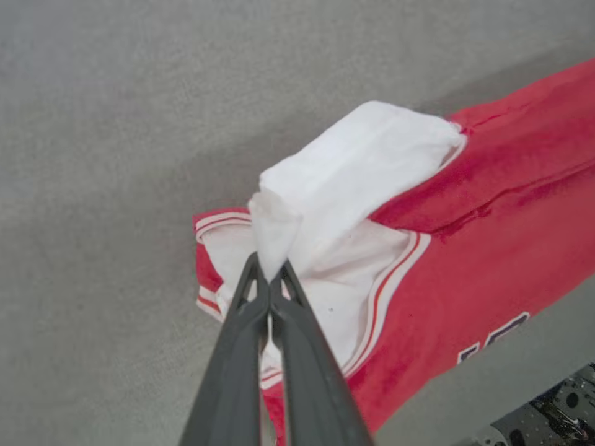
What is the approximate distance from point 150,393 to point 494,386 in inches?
10.79

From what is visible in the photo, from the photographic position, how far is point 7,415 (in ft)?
0.57

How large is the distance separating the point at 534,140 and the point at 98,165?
32.2 cm

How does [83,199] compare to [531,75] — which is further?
[531,75]

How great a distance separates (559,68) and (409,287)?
24.2 centimetres

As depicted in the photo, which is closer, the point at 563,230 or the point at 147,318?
the point at 147,318

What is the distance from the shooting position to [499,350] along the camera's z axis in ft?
0.83

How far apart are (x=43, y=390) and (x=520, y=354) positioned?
0.37m

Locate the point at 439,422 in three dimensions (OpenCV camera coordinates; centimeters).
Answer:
(11.7, 16.4, 24.5)

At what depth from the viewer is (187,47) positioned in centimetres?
22.4

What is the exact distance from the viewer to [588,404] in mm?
559

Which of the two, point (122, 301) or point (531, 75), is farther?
point (531, 75)

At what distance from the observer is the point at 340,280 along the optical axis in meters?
0.20

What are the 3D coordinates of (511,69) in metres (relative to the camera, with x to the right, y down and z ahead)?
(0.179, -0.129, 0.265)

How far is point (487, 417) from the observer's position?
256 millimetres

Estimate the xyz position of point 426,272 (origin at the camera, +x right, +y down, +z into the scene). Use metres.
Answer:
(0.091, 0.035, 0.220)

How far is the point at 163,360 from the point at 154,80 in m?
0.20

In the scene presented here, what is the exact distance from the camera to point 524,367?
261 mm

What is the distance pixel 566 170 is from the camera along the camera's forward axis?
0.813 feet

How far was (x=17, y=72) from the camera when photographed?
0.20m

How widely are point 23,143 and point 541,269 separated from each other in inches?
15.80
